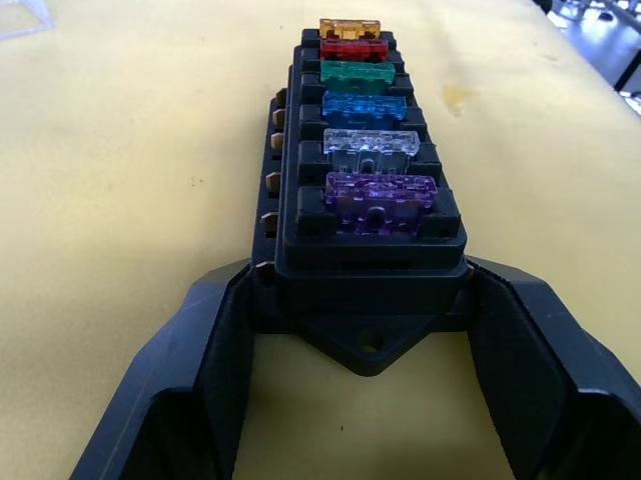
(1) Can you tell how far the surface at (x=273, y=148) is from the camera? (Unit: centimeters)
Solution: About 12.1 cm from the camera.
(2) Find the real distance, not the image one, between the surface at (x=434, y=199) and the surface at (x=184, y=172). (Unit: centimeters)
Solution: Straight line: 8.7 cm.
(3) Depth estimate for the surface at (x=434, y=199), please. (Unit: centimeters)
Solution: The surface at (x=434, y=199) sits about 7.9 cm away.
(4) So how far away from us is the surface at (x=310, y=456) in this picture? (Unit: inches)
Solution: About 3.2 in.
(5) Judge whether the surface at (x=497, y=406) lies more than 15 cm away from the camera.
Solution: nope
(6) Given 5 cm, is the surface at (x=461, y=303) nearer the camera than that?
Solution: nope
